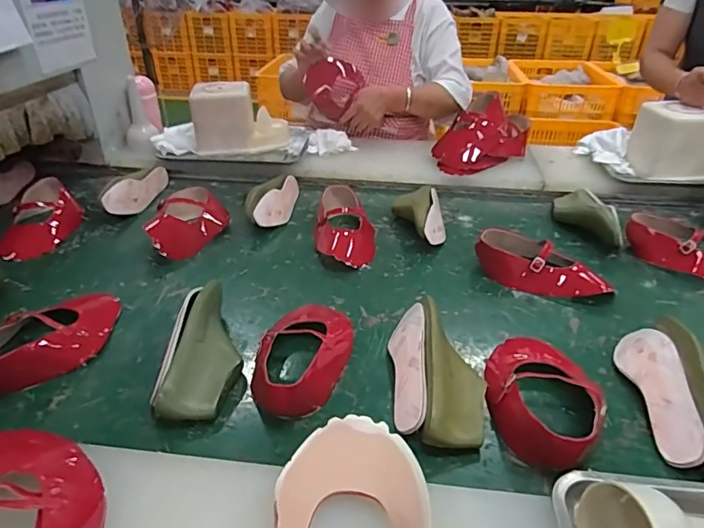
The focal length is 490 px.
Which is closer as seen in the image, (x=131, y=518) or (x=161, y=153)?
(x=131, y=518)

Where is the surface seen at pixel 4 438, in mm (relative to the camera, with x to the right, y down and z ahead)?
(-402, 202, 570)

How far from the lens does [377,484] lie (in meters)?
0.50

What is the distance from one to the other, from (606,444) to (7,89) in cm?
124.3

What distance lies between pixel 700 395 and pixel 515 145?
90.6cm

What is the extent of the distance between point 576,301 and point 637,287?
143 millimetres

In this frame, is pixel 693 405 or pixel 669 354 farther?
pixel 669 354

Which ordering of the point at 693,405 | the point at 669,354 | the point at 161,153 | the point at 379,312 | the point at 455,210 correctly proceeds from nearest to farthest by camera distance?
the point at 693,405
the point at 669,354
the point at 379,312
the point at 455,210
the point at 161,153

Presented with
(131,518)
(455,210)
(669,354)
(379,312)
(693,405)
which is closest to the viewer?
(131,518)

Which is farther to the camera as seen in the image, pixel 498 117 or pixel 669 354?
pixel 498 117

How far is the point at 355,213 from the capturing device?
1079 millimetres

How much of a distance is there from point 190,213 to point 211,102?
348mm

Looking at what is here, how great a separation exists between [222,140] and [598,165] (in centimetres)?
99.6

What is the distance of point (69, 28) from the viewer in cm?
115.4

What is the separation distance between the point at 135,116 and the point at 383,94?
0.70 meters

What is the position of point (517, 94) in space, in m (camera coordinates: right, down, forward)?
(0.824, -0.846, 2.455)

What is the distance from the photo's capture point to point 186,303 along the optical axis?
74.2 centimetres

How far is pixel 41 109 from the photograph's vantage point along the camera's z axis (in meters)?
1.13

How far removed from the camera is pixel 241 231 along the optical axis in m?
1.11

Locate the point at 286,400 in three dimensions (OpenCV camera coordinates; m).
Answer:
(-0.085, 0.176, 0.635)

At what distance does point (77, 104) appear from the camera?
124.5cm

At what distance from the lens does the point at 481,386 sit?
664mm

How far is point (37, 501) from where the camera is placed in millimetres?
453
